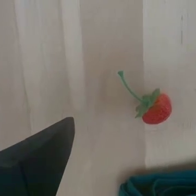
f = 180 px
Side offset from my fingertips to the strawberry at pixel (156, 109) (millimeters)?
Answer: Something like 21 millimeters to the right.
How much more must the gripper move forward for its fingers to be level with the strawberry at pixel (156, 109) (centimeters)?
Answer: Close to 2.8 centimeters.
